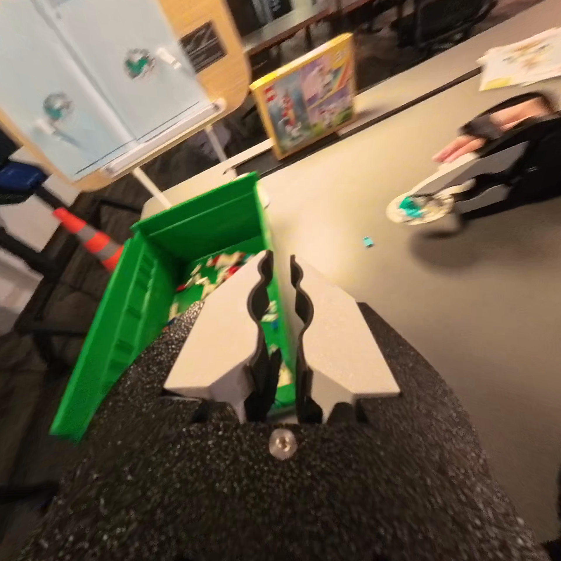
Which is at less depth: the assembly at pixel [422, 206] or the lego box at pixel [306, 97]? The assembly.
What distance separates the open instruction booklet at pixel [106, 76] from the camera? 32.0cm.
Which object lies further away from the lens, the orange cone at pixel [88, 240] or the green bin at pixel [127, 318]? The orange cone.
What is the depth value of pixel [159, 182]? 274.3cm.
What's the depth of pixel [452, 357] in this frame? 22.0cm.
